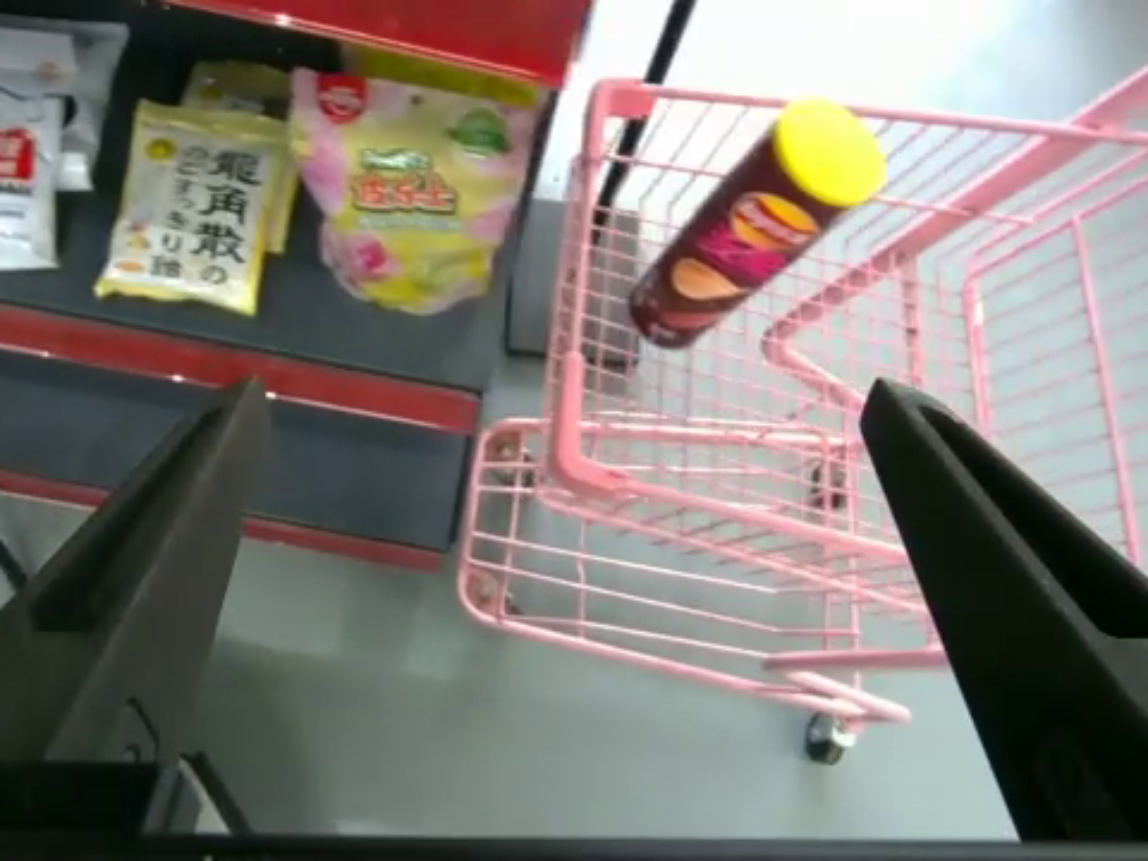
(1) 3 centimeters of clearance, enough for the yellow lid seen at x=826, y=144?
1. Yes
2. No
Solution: 2
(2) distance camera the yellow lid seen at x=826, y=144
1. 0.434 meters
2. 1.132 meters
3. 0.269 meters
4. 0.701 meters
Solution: 1
